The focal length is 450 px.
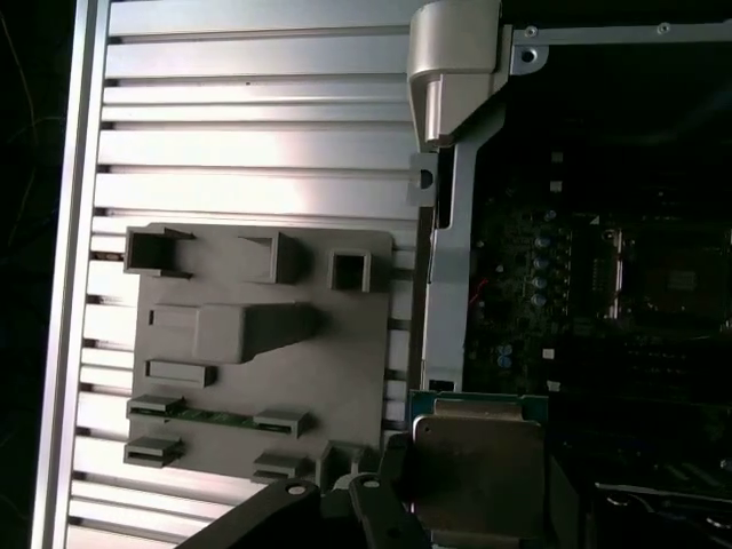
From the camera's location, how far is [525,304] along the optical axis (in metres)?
0.307

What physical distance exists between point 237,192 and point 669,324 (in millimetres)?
317

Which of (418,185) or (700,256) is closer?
(418,185)

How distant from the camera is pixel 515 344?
1.005ft

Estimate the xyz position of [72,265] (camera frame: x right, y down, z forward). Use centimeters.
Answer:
(-23.4, -1.4, 36.1)

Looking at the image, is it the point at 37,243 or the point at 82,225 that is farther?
the point at 37,243

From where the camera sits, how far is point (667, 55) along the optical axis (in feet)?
0.607

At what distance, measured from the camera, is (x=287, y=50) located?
1.123ft

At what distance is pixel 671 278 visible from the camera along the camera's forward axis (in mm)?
295

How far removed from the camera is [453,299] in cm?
17.7

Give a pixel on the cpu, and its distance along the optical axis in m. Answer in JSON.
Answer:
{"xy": [474, 458], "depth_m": 0.134}

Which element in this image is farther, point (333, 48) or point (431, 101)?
point (333, 48)

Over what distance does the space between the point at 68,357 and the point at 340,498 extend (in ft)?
1.125

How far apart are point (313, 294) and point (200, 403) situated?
0.392 ft

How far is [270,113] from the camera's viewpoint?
0.345m

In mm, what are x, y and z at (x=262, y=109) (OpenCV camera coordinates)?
(-78, -133, 346)

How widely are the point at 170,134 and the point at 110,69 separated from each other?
0.081m

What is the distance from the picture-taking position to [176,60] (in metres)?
0.357
